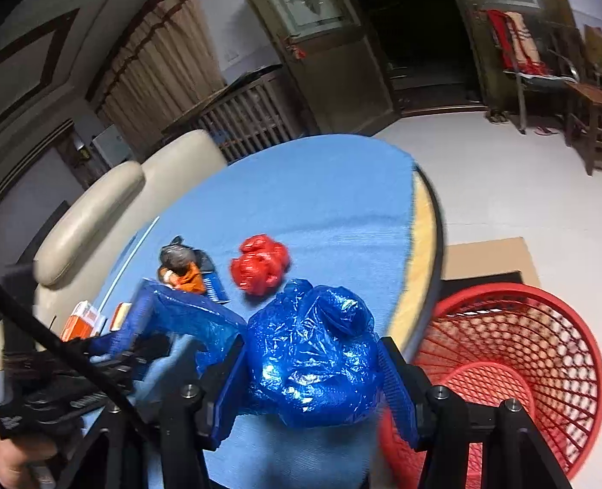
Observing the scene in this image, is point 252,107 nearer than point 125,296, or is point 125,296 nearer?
point 125,296

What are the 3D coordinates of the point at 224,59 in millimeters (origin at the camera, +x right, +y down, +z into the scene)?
(-847, -2037, 2279)

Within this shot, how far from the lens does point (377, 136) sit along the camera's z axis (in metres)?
2.059

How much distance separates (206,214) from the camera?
1.923ft

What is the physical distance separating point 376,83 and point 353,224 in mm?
2201

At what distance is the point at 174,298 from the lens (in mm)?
141

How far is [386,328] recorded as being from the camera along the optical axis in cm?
20.2

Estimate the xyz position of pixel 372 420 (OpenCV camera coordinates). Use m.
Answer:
(0.050, 0.125, 0.153)

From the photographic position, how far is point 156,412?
0.063 m

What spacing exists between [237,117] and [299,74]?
0.764 m

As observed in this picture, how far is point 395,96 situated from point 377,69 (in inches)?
13.50

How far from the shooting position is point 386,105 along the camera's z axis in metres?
2.075

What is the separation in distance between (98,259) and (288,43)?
1.672 metres

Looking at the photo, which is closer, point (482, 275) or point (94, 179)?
point (482, 275)

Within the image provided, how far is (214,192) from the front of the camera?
2.226 ft

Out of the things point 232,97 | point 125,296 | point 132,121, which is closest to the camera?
point 125,296

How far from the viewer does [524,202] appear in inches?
36.29
